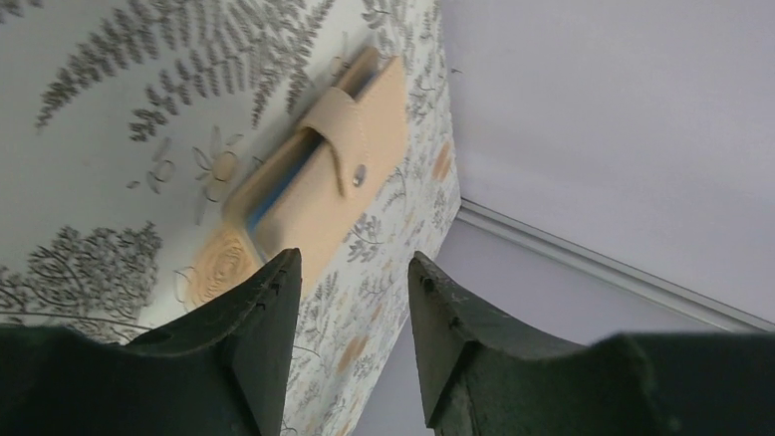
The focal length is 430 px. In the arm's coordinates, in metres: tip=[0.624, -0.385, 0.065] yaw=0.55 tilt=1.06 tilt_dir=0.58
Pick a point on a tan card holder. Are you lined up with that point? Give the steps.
Tan card holder: at (298, 211)
Spot straight below the gripper: (289, 226)
Offset right in the picture ≈ 0.005 m
Offset up in the picture ≈ 0.003 m
Picture right, in the arm's axes = (cos(yaw), sin(yaw)) = (cos(0.55), sin(0.55)) = (0.853, 0.523)
Picture up, in the arm's axes = (-sin(yaw), cos(yaw)) = (-0.523, 0.853)
Move = offset right × picture right + offset up × picture up = 0.005 × (0.853, 0.523) + 0.003 × (-0.523, 0.853) = (0.003, 0.005) m
Goal = tip + move = (0.624, -0.385) + (0.003, 0.005) = (0.627, -0.380) m
Length of the move = √(0.003² + 0.005²) = 0.006 m
Lined up (within 0.02 m)? 0.006 < 0.02, so yes
